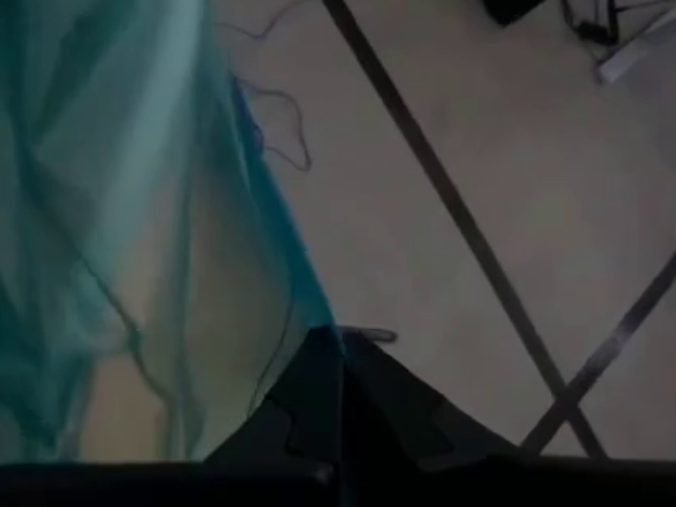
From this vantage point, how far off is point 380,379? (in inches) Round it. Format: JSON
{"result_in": 3}
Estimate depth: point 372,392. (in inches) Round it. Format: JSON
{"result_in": 3}
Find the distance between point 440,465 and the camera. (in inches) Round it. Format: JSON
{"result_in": 2}
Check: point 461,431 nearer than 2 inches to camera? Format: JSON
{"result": false}
